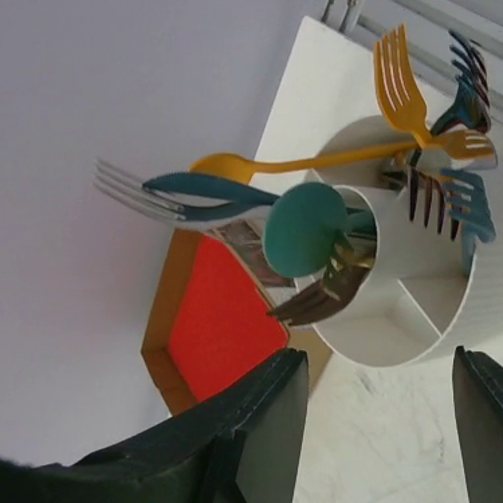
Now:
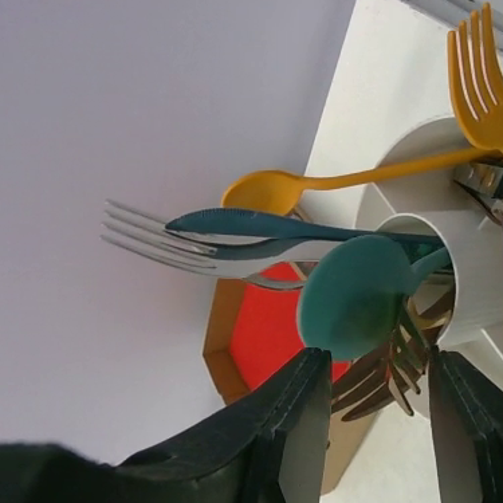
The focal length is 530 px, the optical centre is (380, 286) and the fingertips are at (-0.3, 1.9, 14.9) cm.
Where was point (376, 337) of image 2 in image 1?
[317, 257]
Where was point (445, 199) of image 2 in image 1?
[371, 182]
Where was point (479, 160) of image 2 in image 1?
[396, 151]
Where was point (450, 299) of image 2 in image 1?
[373, 251]
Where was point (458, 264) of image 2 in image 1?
[380, 224]
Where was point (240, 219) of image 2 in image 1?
[205, 182]
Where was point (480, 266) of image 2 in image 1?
[398, 225]
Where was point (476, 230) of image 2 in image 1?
[395, 200]
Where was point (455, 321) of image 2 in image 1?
[376, 268]
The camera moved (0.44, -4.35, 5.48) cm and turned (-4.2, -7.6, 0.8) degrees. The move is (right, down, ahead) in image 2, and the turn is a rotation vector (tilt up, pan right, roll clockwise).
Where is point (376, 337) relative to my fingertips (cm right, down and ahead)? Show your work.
In image 1: (317, 257)
Lens distortion: small
With the camera's turn undone = (317, 257) rotated by (4.2, 7.6, -0.8) degrees = (387, 218)
Shift in y = 218 − 337 = -119 px
Pixels from centre = 218 − 286 = -68 px
Depth = (focal length × move down − pixels from centre × move ahead) ÷ shift = (530 × (-4.35) − (-68) × 5.48) ÷ (-119) = (-2305.5 − (-372.64)) ÷ (-119) = -1932.86 ÷ (-119) = 16.2 cm
Right of the camera = (x − centre x) × depth ÷ focal length = (376 − 380) × 16.2 ÷ 530 = -0.1 cm
Down from the camera = (y − centre y) × depth ÷ focal length = (337 − 286) × 16.2 ÷ 530 = 1.6 cm
From the fingertips = (right, down, depth) − fingertips = (-0.1, 1.6, 16.2) − (-0.3, 1.9, 14.9) = (0.2, -0.3, 1.3) cm
Is that point where the fingertips would close? maybe
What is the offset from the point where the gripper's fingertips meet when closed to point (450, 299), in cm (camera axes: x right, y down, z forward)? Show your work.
In image 1: (373, 251)
Lens distortion: small
With the camera's turn undone = (373, 251) rotated by (4.2, 7.6, -0.8) degrees = (443, 211)
Shift in y = 211 − 299 = -88 px
Pixels from centre = 211 − 286 = -75 px
Depth = (focal length × move down − pixels from centre × move ahead) ÷ shift = (530 × (-4.35) − (-75) × 5.48) ÷ (-88) = (-2305.5 − (-411)) ÷ (-88) = -1894.5 ÷ (-88) = 21.5 cm
Right of the camera = (x − centre x) × depth ÷ focal length = (450 − 380) × 21.5 ÷ 530 = 2.8 cm
Down from the camera = (y − centre y) × depth ÷ focal length = (299 − 286) × 21.5 ÷ 530 = 0.5 cm
From the fingertips = (right, down, depth) − fingertips = (2.8, 0.5, 21.5) − (-0.3, 1.9, 14.9) = (3.1, -1.4, 6.6) cm
Is that point where the fingertips would close? no
